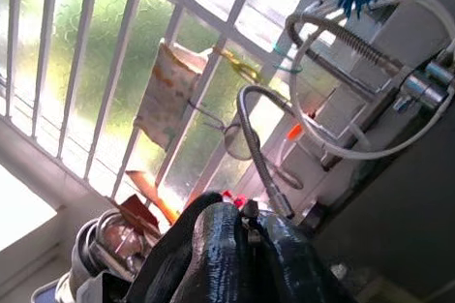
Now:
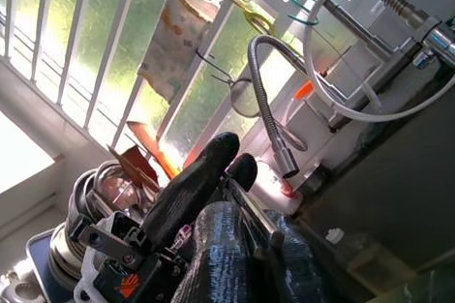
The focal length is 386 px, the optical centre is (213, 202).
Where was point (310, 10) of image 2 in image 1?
[293, 58]
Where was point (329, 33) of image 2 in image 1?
[314, 77]
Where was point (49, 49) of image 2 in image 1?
[48, 107]
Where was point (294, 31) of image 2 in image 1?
[280, 78]
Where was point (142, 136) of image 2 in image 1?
[141, 183]
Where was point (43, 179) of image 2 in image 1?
[46, 231]
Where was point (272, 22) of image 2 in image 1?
[258, 71]
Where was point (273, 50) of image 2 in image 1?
[261, 97]
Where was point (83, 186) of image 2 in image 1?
[86, 237]
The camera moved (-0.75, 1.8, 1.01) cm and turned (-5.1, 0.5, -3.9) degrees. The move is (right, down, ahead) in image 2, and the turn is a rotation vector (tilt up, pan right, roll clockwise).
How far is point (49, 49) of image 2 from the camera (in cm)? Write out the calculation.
In image 1: (48, 107)
Lens distortion: small
Without the rotation = (48, 107) rotated by (5.1, -0.5, 3.9) degrees = (48, 58)
Shift in y = 58 - 49 = 9 px, too small to triangulate
Depth by eye ~ 107.5 cm
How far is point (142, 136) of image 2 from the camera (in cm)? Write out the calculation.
In image 1: (141, 183)
Lens distortion: small
Without the rotation = (141, 183) rotated by (5.1, -0.5, 3.9) degrees = (139, 143)
Shift in y = 143 - 136 = 7 px, too small to triangulate
Depth by eye ~ 95.7 cm
